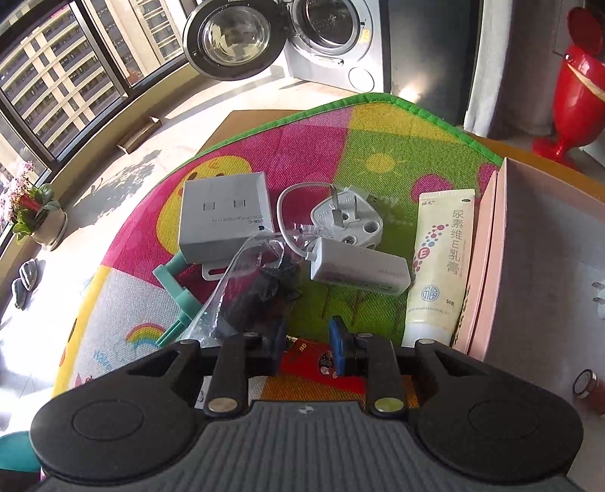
### Given the cream tube @ [440, 261] and the white USB-C box @ [223, 220], return the one farther from the camera.
The white USB-C box.

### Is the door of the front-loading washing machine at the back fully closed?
No, the door is standing open.

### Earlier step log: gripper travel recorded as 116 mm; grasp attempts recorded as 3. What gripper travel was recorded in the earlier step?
116 mm

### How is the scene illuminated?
Bright daylight from the windows

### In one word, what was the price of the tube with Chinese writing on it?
Unknown

### Distance of the white charger block @ [359, 271] from the lens?
0.157 m.

